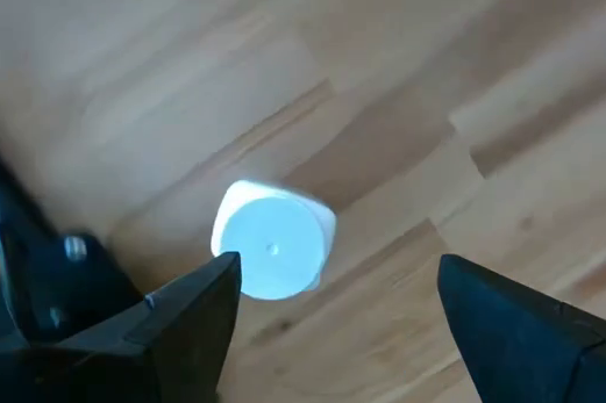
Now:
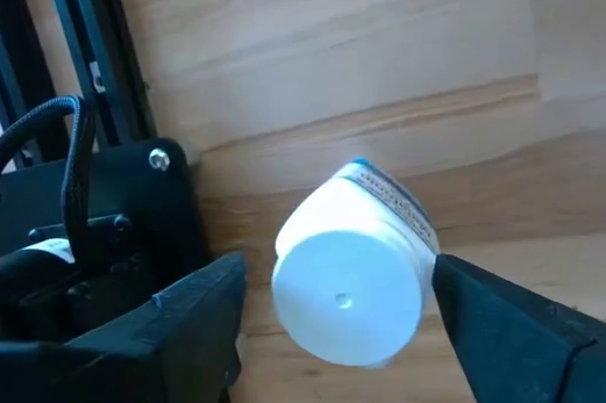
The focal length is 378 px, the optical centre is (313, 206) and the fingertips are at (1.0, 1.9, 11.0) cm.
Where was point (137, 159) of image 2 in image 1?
[56, 257]
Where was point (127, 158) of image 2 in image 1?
[46, 260]
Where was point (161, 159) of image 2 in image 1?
[77, 246]
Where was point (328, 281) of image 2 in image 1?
[259, 237]
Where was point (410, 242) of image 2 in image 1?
[307, 202]
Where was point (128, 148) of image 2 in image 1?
[42, 252]
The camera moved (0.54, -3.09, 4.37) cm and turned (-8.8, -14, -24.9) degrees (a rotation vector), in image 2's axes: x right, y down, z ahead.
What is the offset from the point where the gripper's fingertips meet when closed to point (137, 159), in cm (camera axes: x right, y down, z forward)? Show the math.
In image 1: (56, 257)
Lens distortion: small
Corrected for the turn = (56, 257) rotated by (8.8, 14, 24.9) degrees = (183, 116)
Shift in x = 183 - 137 = 46 px
Pixels from centre = 183 - 313 = -130 px
Depth = (focal length × move right - pixels from centre × move ahead) / shift = (378 × 0.54 - (-130) × 4.37) / 46 = (204.12 - (-568.1)) / 46 = 772.22 / 46 = 16.8 cm
Right of the camera = (x - centre x) × depth / focal length = (137 - 313) × 16.8 / 378 = -7.8 cm
Down from the camera = (y - centre y) × depth / focal length = (159 - 206) × 16.8 / 378 = -2.1 cm
Offset = (right, down, depth) - fingertips = (-7.8, -2.1, 16.8) - (1.0, 1.9, 11.0) = (-8.8, -4.0, 5.8) cm
Between the fingers? no
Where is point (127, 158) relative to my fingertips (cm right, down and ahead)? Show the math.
In image 1: (46, 260)
Lens distortion: small
Corrected for the turn = (46, 260) rotated by (8.8, 14, 24.9) degrees = (175, 115)
Shift in x = 175 - 127 = 48 px
Pixels from centre = 175 - 313 = -138 px
Depth = (focal length × move right - pixels from centre × move ahead) / shift = (378 × 0.54 - (-138) × 4.37) / 48 = (204.12 - (-603.06)) / 48 = 807.18 / 48 = 16.8 cm
Right of the camera = (x - centre x) × depth / focal length = (127 - 313) × 16.8 / 378 = -8.3 cm
Down from the camera = (y - centre y) × depth / focal length = (158 - 206) × 16.8 / 378 = -2.1 cm
Offset = (right, down, depth) - fingertips = (-8.3, -2.1, 16.8) - (1.0, 1.9, 11.0) = (-9.3, -4.0, 5.8) cm
Between the fingers? no
